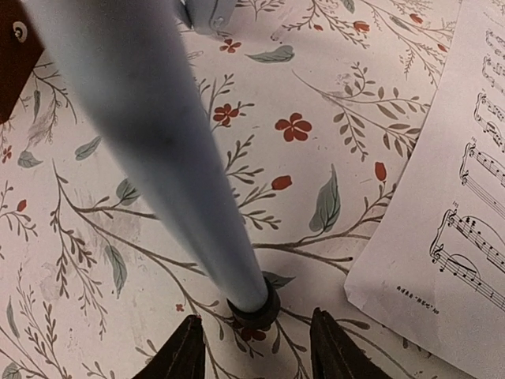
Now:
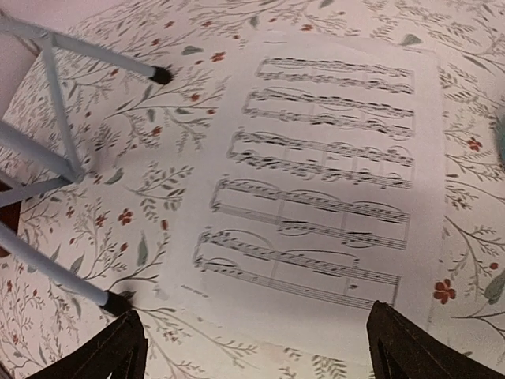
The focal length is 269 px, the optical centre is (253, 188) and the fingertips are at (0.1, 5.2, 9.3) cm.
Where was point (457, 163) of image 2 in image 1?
out of view
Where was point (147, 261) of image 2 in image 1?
[334, 227]
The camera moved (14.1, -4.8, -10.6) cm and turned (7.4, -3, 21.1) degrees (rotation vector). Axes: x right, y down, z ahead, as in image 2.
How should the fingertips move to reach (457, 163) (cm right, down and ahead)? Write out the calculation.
Same point in image 1: out of view, so can't triangulate
Estimated depth: about 17.6 cm
Right of the camera: about 16.6 cm
Down from the camera: about -2.0 cm
From the fingertips = (right, down, depth) - fingertips = (16.6, -2.0, 17.6) - (0.1, 5.2, 9.3) = (16.5, -7.2, 8.3) cm
Between the fingers? no
